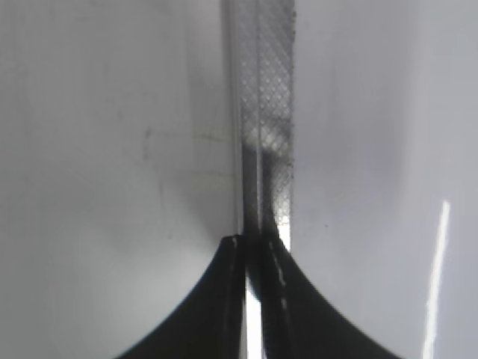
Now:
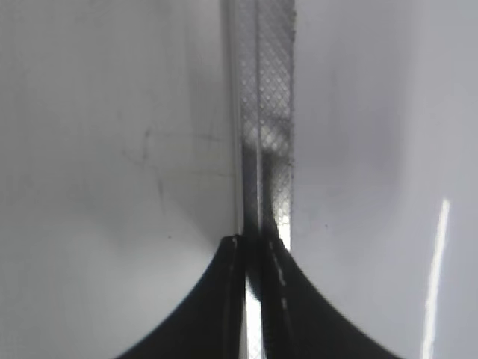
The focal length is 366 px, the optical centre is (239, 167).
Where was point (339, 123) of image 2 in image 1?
[340, 126]
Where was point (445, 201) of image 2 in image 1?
[445, 203]
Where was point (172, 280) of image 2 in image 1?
[175, 281]
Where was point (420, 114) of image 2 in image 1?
[421, 117]
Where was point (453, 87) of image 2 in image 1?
[453, 90]
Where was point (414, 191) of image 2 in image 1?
[414, 193]
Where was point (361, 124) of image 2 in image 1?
[362, 127]
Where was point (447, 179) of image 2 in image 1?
[447, 181]
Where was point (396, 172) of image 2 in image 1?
[397, 174]
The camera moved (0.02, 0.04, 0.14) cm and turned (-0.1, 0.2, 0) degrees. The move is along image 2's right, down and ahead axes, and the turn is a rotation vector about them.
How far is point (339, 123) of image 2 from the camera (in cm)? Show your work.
In image 1: (340, 126)
Lens distortion: small
Corrected for the turn = (340, 126) rotated by (0.1, -0.2, 0) degrees = (339, 125)
Shift in y = 125 - 123 = 2 px, too small to triangulate
Depth by eye: about 11.6 cm
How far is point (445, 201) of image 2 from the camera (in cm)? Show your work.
In image 1: (445, 203)
Lens distortion: small
Corrected for the turn = (445, 203) rotated by (0.1, -0.2, 0) degrees = (443, 202)
Shift in x = 443 - 445 = -2 px, too small to triangulate
Depth by eye: about 13.4 cm
